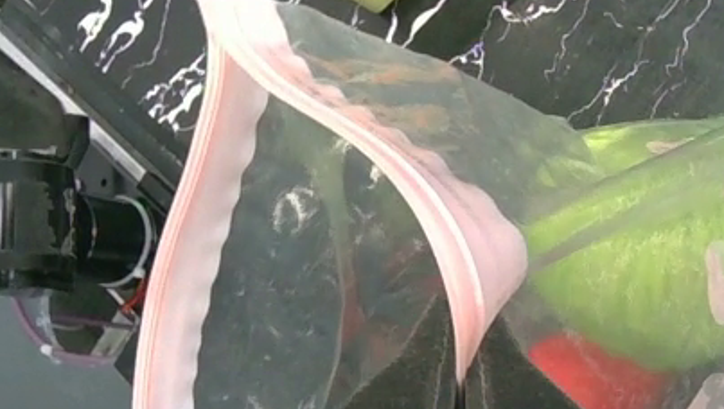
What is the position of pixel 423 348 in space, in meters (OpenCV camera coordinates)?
(0.009, 0.021, 0.114)

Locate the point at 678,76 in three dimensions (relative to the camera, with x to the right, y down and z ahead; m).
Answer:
(0.176, -0.072, 0.414)

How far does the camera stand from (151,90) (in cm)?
61.4

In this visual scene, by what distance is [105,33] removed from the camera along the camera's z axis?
648mm

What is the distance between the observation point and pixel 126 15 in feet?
2.096

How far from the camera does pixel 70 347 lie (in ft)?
2.027

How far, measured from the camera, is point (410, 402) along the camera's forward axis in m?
0.092

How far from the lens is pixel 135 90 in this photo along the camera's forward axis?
2.042 ft

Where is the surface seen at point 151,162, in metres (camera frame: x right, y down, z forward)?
(-0.153, -0.031, 0.605)

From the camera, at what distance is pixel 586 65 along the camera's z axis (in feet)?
1.450

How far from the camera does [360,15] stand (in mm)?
526

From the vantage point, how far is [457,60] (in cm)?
48.4
